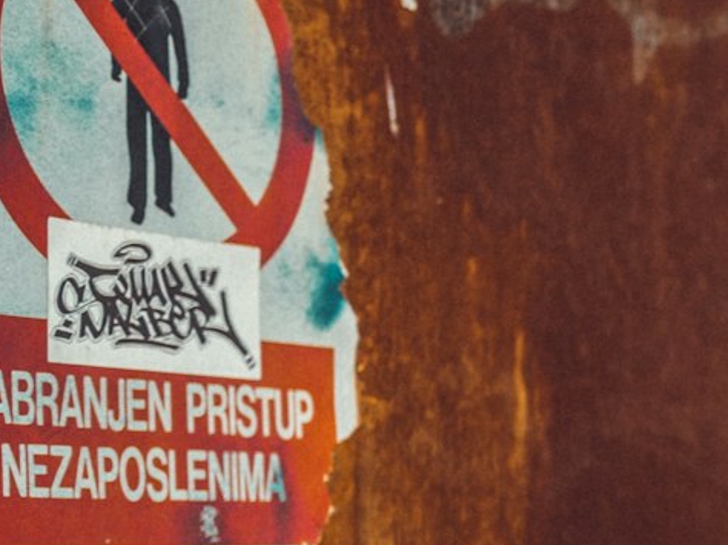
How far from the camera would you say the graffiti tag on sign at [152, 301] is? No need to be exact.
133 cm
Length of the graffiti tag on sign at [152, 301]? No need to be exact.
10 cm
